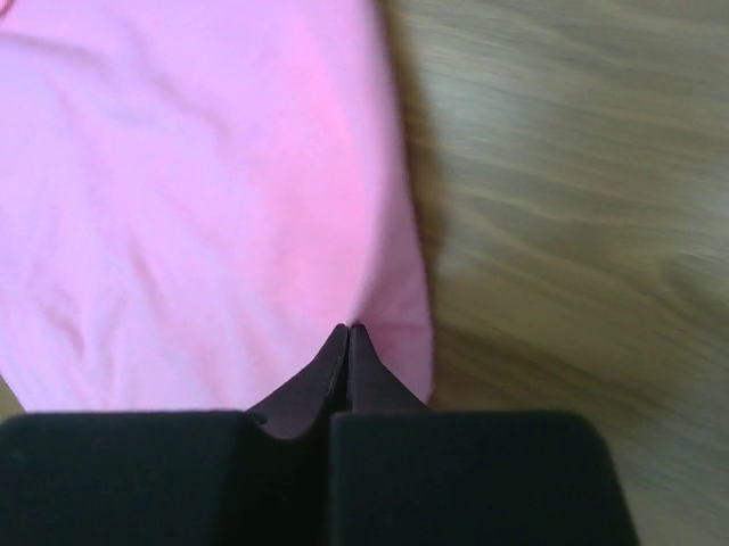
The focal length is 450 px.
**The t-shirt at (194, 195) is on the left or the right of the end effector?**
For the t-shirt at (194, 195), it's left.

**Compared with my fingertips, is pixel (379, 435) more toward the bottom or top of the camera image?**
Pixel (379, 435) is nearer the bottom of the camera image than the fingertips.

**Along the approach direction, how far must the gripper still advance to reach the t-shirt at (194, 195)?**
3.2 inches along the approach axis.

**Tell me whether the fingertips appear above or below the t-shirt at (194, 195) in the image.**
The fingertips appear below the t-shirt at (194, 195) in the image.

